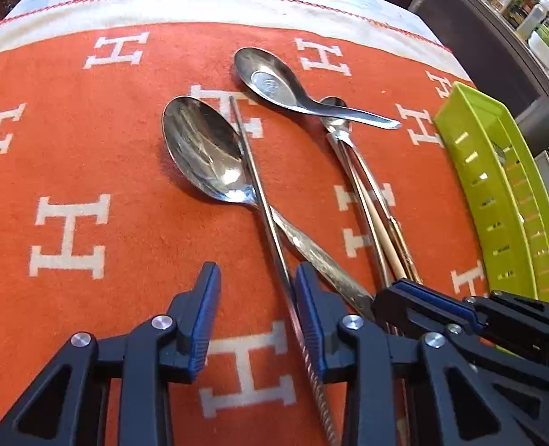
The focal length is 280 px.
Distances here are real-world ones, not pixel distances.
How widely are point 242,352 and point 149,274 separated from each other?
5.8cm

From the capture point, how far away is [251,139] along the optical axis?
162mm

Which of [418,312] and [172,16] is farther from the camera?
[172,16]

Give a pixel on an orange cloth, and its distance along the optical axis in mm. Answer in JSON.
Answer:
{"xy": [75, 163], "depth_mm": 128}

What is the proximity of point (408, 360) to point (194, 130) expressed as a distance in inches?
5.38

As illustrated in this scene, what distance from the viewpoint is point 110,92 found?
5.80 inches

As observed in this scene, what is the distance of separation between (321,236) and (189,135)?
8.9cm

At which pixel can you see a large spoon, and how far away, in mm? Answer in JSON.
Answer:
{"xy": [204, 154], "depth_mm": 135}

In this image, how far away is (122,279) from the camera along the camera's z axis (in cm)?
11.9

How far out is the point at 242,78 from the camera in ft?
0.548

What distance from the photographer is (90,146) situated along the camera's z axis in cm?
13.3

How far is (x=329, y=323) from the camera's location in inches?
3.27

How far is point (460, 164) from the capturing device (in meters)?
0.204

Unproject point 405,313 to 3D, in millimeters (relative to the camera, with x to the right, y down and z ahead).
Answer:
(64, 45, 121)

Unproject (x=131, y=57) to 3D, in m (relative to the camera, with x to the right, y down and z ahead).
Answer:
(-0.106, -0.122, 0.161)

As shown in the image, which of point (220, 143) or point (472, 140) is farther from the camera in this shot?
point (472, 140)

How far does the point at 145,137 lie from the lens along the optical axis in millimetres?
145

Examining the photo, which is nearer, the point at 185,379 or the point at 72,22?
the point at 185,379
